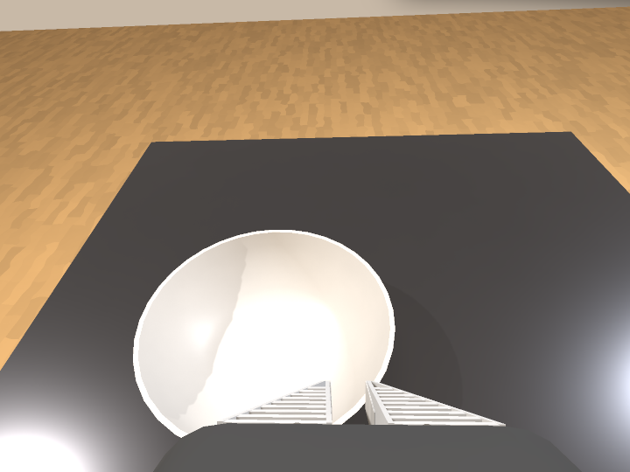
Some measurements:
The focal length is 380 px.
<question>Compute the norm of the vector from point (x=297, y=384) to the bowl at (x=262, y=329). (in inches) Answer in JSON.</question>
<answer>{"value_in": 2.1}</answer>
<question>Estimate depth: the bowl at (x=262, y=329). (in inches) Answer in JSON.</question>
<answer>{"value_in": 11.7}</answer>
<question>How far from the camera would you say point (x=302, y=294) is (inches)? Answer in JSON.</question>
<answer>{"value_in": 12.3}</answer>
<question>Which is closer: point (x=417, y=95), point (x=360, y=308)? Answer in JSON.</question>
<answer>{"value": "point (x=360, y=308)"}</answer>
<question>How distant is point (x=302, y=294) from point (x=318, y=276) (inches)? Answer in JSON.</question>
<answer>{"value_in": 0.8}</answer>
